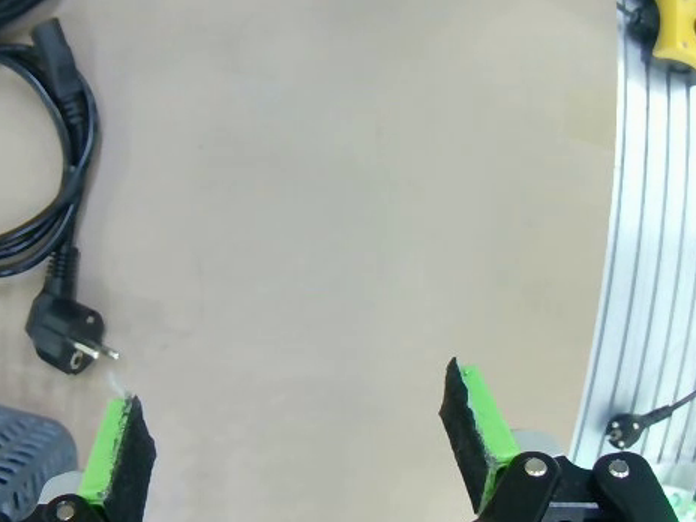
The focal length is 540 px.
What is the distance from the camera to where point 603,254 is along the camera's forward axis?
322mm

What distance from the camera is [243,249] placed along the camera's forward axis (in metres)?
0.291

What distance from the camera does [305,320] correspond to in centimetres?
29.7

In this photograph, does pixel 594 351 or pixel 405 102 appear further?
pixel 594 351

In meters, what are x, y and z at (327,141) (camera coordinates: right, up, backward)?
(-0.011, 0.066, -0.295)

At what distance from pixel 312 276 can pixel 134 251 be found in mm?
100

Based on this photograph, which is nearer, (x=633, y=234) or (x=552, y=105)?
(x=552, y=105)

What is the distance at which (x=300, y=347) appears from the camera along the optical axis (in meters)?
0.297

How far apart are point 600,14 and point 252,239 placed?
0.275 m

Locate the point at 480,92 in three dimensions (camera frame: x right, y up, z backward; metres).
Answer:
(0.080, 0.099, -0.306)

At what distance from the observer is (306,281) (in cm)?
29.6

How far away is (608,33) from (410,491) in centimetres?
32.4

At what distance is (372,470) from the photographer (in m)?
0.306

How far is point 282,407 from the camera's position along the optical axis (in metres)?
0.297

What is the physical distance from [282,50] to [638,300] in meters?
0.411

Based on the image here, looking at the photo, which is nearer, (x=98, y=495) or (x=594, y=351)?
(x=98, y=495)

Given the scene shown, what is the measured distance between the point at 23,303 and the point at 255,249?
14.1 cm

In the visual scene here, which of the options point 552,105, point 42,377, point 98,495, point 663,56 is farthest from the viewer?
point 663,56

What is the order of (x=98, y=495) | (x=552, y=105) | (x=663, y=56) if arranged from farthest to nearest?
(x=663, y=56) > (x=552, y=105) > (x=98, y=495)

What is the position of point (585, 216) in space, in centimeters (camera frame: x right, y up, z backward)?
(14.9, 2.7, -31.9)

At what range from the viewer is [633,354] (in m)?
0.489

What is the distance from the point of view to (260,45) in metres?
0.288

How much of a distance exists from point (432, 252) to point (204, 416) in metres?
0.159
